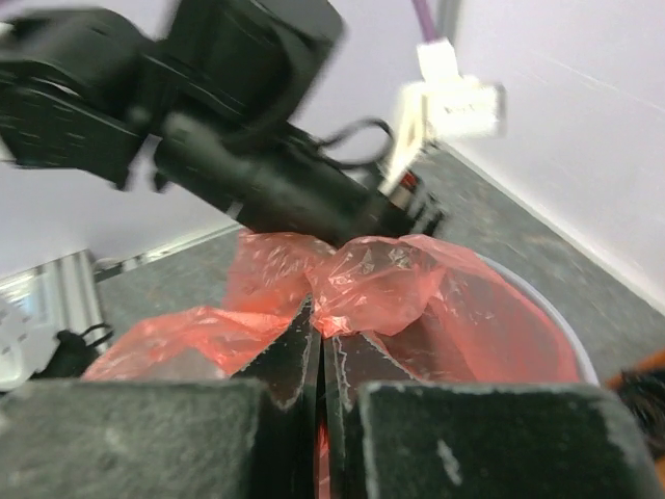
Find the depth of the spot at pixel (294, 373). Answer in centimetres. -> I'd say 8.0 centimetres.
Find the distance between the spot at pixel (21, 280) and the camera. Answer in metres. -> It's roughly 0.713 metres from the lens.
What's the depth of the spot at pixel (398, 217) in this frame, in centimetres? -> I'd say 23.7 centimetres.
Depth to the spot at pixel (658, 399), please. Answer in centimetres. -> Estimated at 49.8 centimetres.
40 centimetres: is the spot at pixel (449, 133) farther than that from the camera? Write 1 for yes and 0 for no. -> 0
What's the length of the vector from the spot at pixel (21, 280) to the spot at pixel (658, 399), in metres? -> Straight line: 0.899 metres.
